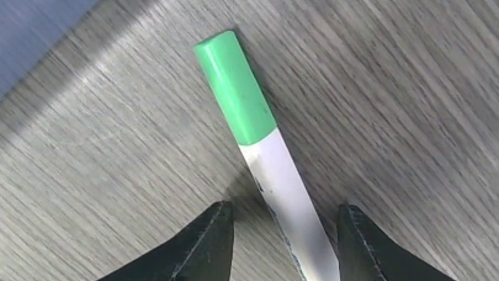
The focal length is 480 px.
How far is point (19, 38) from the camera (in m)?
0.10
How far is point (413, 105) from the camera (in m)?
0.14
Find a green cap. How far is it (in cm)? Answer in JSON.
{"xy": [224, 64], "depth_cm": 12.7}
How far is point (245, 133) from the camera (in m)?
0.14
